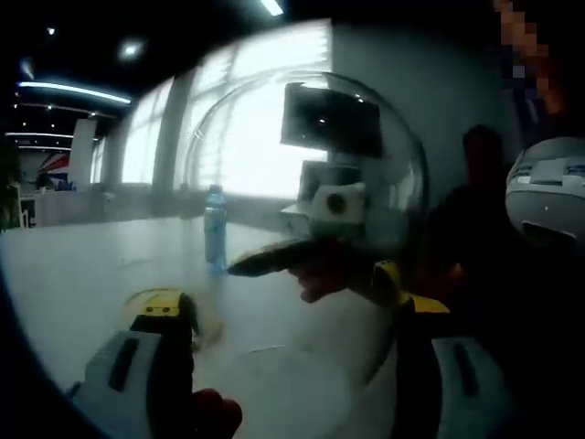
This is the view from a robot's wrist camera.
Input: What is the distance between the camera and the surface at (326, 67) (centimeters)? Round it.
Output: The camera sees the surface at (326, 67) at a depth of 124 centimeters.
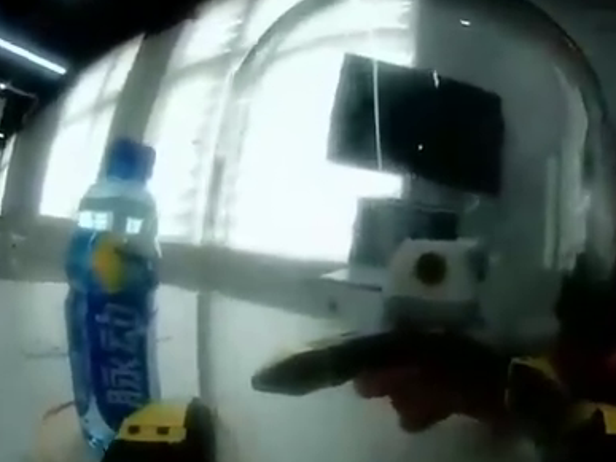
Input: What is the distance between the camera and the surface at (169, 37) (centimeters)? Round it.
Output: The camera sees the surface at (169, 37) at a depth of 229 centimeters.
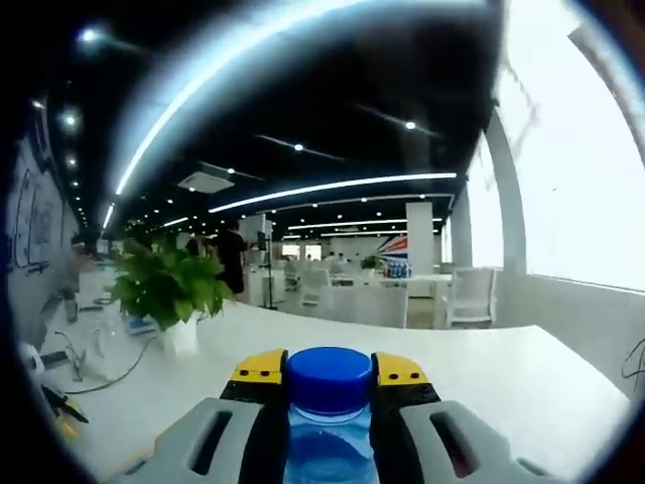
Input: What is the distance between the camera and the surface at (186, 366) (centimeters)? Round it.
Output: The camera sees the surface at (186, 366) at a depth of 40 centimeters.
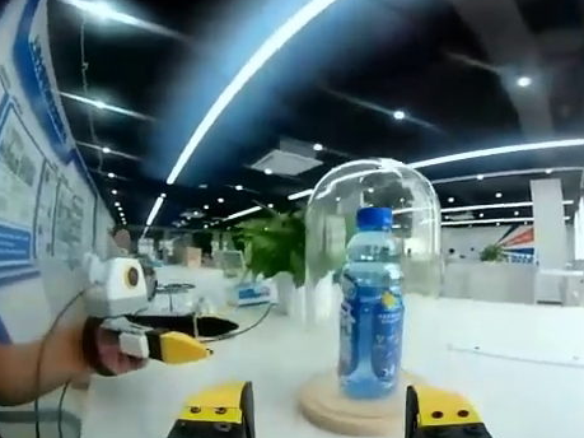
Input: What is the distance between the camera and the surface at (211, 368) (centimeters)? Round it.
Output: The camera sees the surface at (211, 368) at a depth of 35 centimeters.
